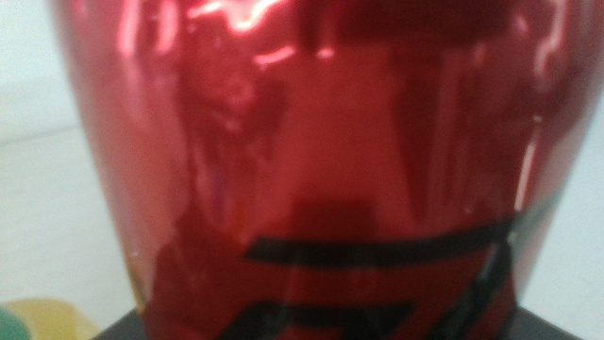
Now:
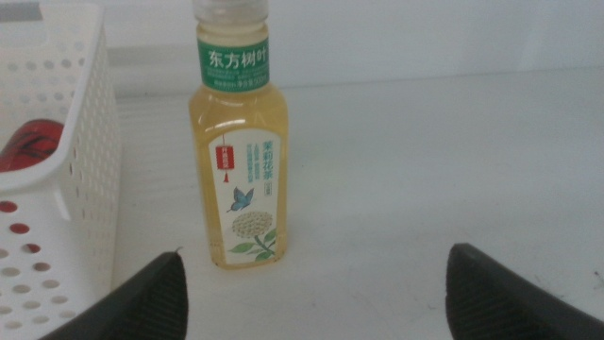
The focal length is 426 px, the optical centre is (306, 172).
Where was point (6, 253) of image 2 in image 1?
out of view
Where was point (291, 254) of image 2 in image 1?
out of view
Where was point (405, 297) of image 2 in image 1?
out of view
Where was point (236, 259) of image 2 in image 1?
out of view
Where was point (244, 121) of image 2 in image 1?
out of view
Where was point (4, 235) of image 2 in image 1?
out of view
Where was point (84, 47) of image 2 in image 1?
out of view
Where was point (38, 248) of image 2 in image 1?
out of view
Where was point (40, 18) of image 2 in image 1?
out of view
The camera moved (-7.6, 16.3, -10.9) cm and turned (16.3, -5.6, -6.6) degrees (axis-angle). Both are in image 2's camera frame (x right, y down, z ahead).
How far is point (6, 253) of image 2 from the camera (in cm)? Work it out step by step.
Match in image 1: out of view, so can't triangulate
Depth by eye ≈ 22.3 cm
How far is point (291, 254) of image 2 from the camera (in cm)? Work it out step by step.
Match in image 1: out of view, so can't triangulate
Depth by eye ≈ 34.7 cm
